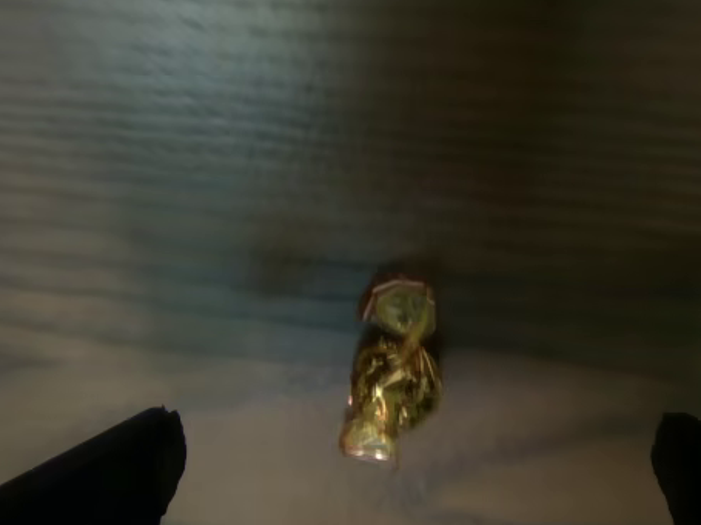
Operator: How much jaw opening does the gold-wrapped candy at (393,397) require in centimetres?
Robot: 2.1 centimetres
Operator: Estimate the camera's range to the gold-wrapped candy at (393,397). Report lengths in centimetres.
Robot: 11.9 centimetres
